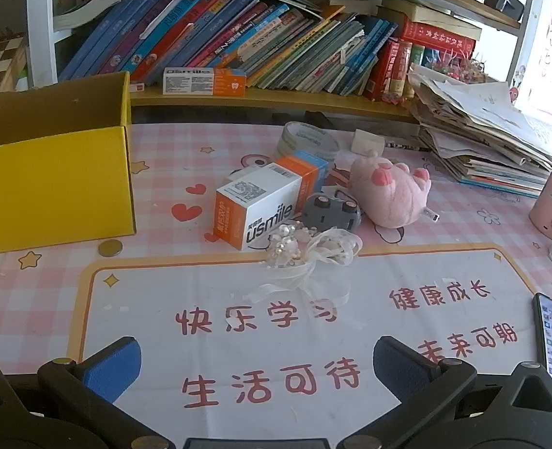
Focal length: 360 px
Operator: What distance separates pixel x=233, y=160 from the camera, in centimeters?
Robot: 50.3cm
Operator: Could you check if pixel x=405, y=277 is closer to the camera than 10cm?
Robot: no
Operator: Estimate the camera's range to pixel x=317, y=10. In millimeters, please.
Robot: 631mm
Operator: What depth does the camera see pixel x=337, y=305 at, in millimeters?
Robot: 314mm
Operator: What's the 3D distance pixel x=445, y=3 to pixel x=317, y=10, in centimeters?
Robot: 30.1cm
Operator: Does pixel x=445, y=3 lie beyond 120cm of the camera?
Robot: no
